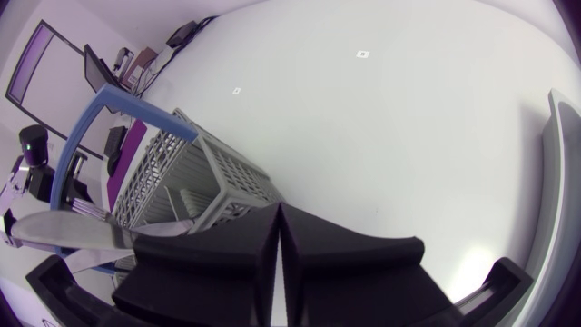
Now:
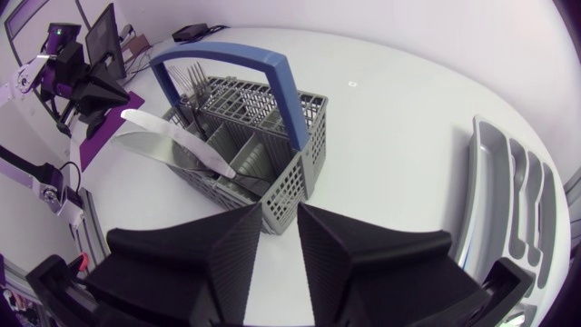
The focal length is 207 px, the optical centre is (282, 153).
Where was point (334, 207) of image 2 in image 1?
hidden
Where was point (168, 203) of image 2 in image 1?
hidden
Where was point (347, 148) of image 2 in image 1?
[361, 175]
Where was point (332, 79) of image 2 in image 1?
[334, 52]
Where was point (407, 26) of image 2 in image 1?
out of view
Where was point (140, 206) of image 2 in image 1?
hidden
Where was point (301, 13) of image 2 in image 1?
out of view
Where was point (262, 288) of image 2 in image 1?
out of view
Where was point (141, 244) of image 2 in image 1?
on the gripper
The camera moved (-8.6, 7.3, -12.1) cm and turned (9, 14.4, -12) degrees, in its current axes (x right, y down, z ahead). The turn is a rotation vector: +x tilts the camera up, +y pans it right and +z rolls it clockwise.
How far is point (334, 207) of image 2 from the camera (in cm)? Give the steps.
In image 1: hidden, so can't triangulate
Estimated depth ≈ 27.2 cm
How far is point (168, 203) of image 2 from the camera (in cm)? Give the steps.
In image 1: hidden, so can't triangulate
Estimated depth ≈ 32.3 cm
